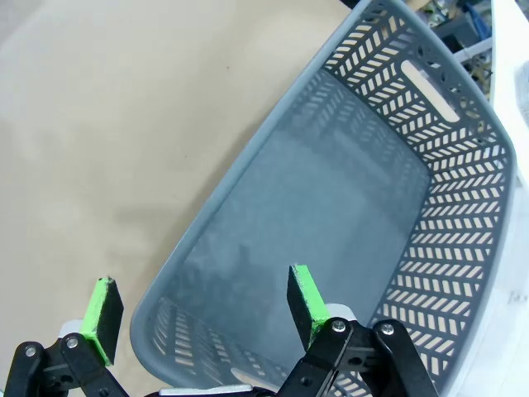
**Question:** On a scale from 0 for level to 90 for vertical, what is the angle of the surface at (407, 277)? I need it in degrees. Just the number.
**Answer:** 87

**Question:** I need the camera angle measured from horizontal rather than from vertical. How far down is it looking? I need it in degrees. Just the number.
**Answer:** 69

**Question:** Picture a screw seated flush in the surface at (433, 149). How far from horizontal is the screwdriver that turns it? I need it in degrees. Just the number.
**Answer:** 3

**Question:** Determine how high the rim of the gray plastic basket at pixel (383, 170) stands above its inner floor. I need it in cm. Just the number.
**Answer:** 11.7

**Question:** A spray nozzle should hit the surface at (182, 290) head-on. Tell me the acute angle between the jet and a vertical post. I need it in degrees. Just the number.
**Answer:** 2

